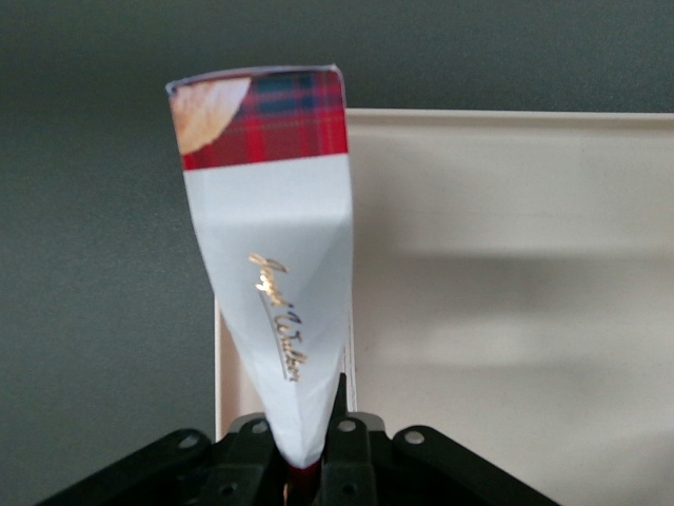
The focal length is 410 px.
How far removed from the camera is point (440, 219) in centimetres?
20.8

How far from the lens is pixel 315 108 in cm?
9.3

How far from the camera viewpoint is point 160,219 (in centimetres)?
20.9

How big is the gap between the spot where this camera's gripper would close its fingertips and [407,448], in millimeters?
66

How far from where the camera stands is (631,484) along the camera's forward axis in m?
0.218

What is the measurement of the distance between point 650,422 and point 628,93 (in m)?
0.171

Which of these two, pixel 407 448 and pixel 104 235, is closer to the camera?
pixel 407 448

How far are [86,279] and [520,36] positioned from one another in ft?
0.831

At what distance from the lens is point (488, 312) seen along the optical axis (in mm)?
211

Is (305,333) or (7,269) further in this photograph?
(7,269)

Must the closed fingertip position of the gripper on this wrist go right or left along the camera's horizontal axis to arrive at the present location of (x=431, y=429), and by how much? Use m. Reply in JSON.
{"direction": "right", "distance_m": 0.037}

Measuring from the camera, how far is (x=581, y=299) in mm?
211

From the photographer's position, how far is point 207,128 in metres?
0.092

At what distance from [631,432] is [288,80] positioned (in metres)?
0.247

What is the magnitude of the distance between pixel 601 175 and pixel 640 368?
10.4 centimetres

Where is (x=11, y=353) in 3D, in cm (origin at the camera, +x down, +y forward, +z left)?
(5.0, 21.5, 17.4)

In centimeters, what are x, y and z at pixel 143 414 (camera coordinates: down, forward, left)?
(8.3, 21.7, 10.5)

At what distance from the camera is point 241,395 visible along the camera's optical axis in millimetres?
217

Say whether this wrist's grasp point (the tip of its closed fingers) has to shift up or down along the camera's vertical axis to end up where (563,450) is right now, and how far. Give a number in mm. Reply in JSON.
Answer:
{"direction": "down", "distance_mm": 50}

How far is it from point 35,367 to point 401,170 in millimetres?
219

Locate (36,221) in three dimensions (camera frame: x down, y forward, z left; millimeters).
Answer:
(-19, 210, 157)

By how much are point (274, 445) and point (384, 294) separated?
11.5cm

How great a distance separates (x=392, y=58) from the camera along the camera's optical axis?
0.665ft

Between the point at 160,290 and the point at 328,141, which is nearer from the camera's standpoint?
the point at 328,141

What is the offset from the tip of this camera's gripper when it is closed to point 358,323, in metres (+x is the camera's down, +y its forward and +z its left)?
(-0.019, 0.049, -0.022)
